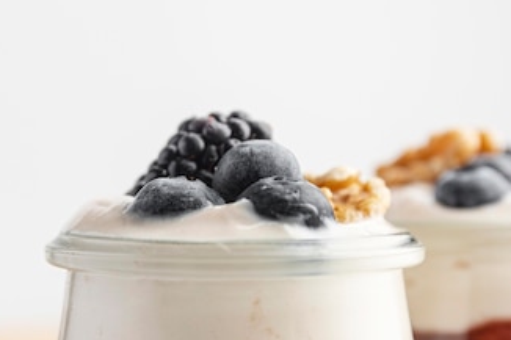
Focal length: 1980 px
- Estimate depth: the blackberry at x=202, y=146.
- The blackberry at x=202, y=146 sits about 0.360 m away.
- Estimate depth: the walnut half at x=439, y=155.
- The walnut half at x=439, y=155 sits about 0.407 m away.
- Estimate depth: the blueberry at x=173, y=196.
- The blueberry at x=173, y=196 sits about 0.344 m away.
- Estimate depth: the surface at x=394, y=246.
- The surface at x=394, y=246 sits about 0.350 m away.
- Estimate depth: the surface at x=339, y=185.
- The surface at x=339, y=185 sits about 0.363 m away.
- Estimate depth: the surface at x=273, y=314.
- The surface at x=273, y=314 sits about 0.340 m away.
